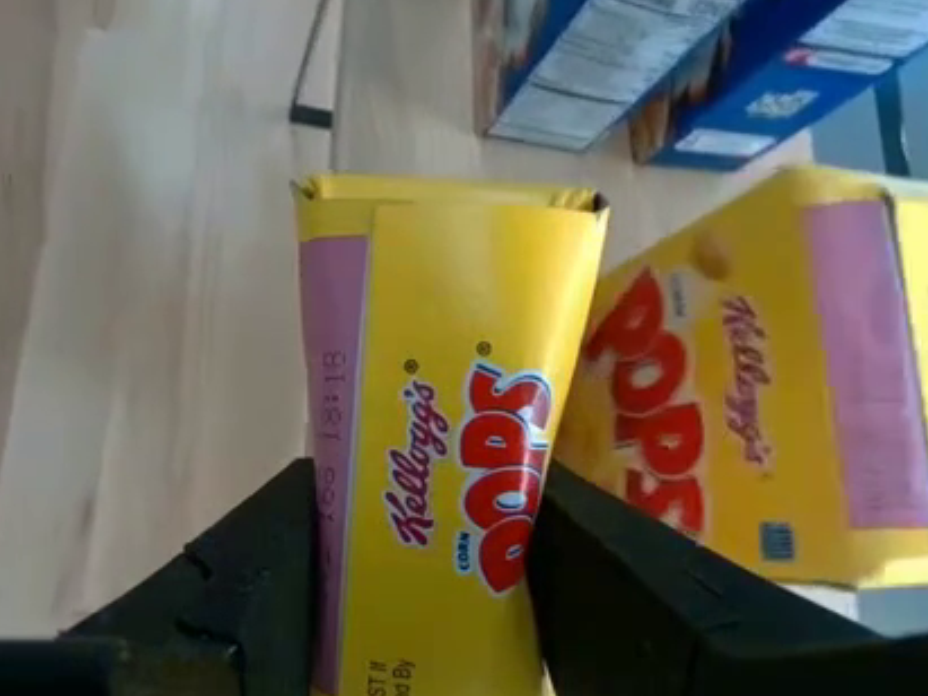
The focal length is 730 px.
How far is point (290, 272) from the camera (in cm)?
38.7
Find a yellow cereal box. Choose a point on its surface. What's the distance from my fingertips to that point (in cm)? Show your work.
Where the fingertips would meet: pixel (427, 484), depth ≈ 10.9 cm
Yellow cereal box: pixel (786, 414), depth ≈ 12.2 cm
Ahead = object depth - fingertip depth = 12.2 - 10.9 = 1.3 cm
Right of the fingertips ≈ 6.2 cm
Down from the fingertips ≈ -0.9 cm
Distance = sqrt(ahead^2 + right^2 + down^2) = sqrt(1.3^2 + 6.2^2 + (-0.9)^2) = 6.4 cm
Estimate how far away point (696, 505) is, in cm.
13.6
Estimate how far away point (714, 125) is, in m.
0.243
